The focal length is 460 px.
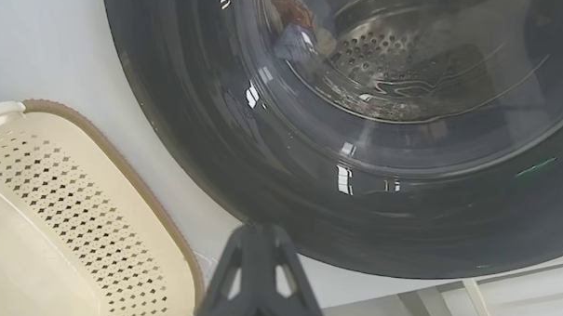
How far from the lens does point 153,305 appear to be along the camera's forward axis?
1.705ft

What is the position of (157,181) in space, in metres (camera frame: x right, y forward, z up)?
(-0.134, 0.488, -0.027)

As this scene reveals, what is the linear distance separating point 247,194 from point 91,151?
6.70 inches

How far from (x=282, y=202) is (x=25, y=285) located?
30.2 cm

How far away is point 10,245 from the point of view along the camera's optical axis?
1.586ft

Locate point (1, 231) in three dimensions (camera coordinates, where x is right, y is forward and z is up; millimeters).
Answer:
(-303, 479, -81)

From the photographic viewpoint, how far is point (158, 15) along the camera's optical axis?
13.88 inches

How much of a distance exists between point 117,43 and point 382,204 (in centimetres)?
27.1

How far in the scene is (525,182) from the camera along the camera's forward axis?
1.238 ft

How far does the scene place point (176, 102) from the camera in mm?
388

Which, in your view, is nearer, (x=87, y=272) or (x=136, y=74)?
(x=136, y=74)

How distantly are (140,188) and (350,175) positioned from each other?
0.726 feet

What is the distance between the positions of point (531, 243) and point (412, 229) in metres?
0.10

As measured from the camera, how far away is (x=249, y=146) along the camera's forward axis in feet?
1.33

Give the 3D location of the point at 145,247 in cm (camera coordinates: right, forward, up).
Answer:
(-15.3, 50.9, -10.2)

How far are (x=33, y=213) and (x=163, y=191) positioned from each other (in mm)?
150

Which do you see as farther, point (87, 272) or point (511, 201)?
point (87, 272)

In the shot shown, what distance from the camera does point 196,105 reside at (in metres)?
0.39

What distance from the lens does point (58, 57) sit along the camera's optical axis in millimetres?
427

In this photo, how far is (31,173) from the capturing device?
46.9 centimetres
